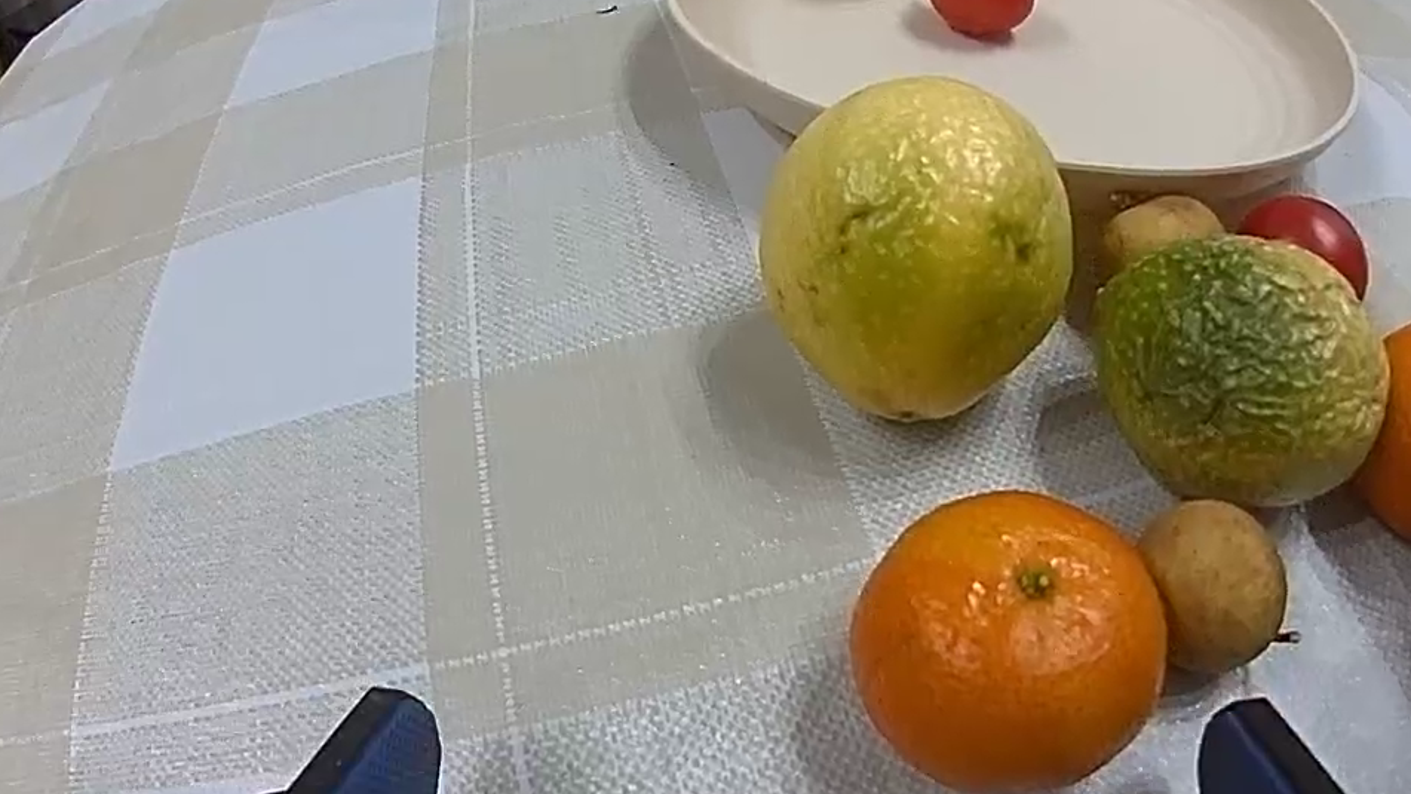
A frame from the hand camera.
**Question:** Between the wrinkled green guava @ (1242, 373) and the yellow guava @ (916, 247), which has the smaller pixel column number, counting from the image's left edge: the yellow guava @ (916, 247) or the wrinkled green guava @ (1242, 373)?
**Answer:** the yellow guava

**Question:** Which is horizontally closer to the left edge of the image, the wrinkled green guava @ (1242, 373) or the yellow guava @ (916, 247)?
**Answer:** the yellow guava

**Question:** Working up from the photo's lower edge, would the yellow guava @ (916, 247) be met later than the wrinkled green guava @ (1242, 373)?
**Answer:** yes

